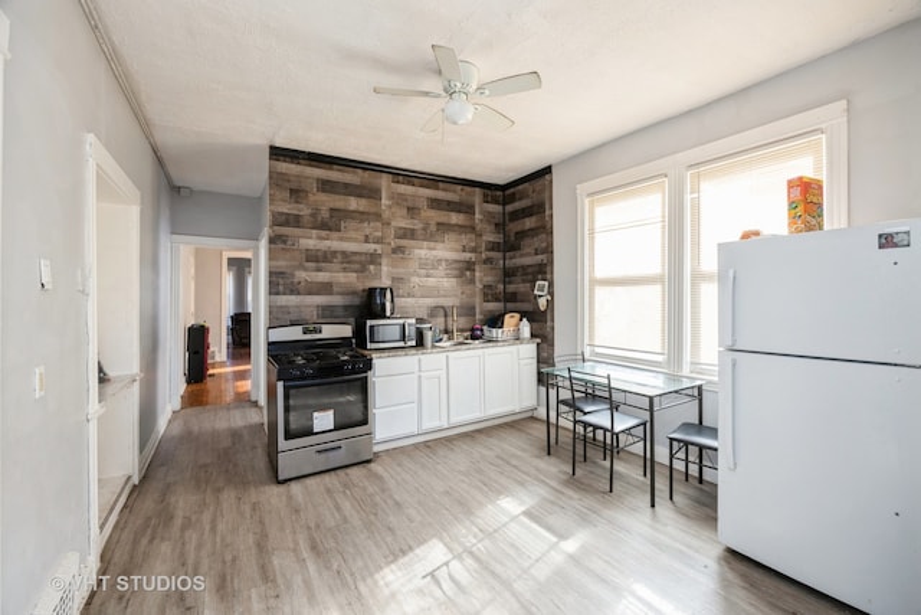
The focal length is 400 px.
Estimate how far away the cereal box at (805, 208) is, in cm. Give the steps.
Edges: (803, 175), (804, 232)
True span ≈ 32.4 cm
Apparent span = √((804 − 803)² + (232 − 175)²) = 57 px
Depth = focal length × true span / apparent span = 400 × 32.4 / 57 = 227.4 cm
